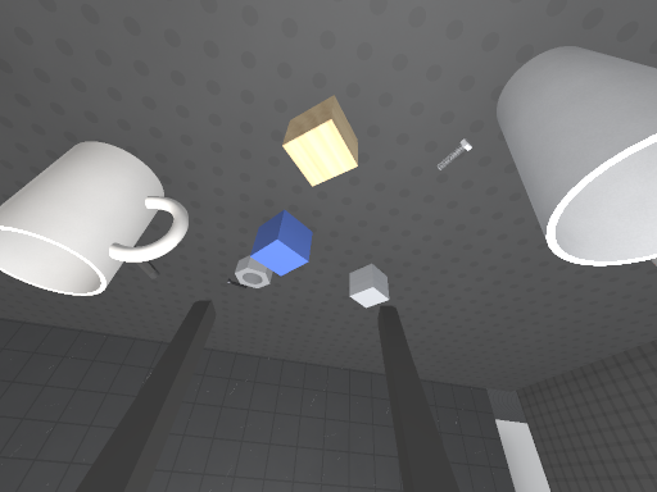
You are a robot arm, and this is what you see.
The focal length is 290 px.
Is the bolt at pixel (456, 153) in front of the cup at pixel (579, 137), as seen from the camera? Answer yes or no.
No.

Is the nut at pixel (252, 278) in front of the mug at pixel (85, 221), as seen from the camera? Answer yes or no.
No.

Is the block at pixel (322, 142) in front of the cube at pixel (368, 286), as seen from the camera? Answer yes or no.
Yes.

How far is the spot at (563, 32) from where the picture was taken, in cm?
14.4

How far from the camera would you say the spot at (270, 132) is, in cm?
19.3

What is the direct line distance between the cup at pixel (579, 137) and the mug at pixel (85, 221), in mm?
246

